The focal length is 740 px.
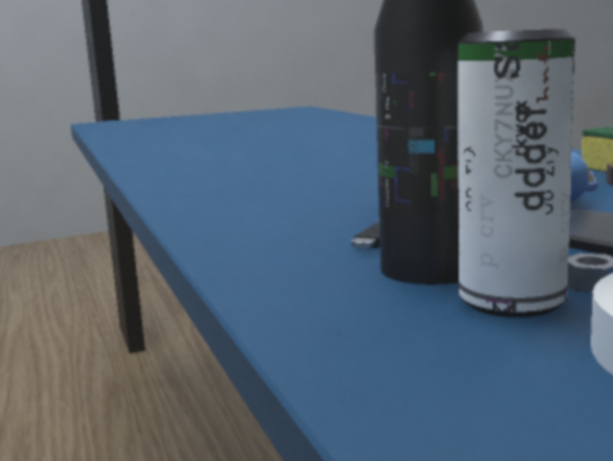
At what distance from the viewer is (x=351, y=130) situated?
1.152 meters

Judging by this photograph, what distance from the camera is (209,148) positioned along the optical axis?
3.379 ft

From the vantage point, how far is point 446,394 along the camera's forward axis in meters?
0.282

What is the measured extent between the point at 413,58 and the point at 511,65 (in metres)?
0.070

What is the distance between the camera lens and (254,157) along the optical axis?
36.23 inches

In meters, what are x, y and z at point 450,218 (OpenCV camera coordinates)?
(0.078, -0.006, 0.399)

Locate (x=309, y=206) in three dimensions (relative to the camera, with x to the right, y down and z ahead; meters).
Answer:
(0.003, -0.021, 0.626)

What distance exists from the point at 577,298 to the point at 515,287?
5.0 centimetres

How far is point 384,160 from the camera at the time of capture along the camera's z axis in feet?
1.338

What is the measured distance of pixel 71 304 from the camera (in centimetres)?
228.3

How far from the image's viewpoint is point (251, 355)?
1.079 ft

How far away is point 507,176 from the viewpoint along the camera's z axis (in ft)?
1.096

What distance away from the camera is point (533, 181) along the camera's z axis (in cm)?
33.3

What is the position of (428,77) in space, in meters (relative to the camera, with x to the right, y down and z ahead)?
(0.063, -0.079, 0.381)
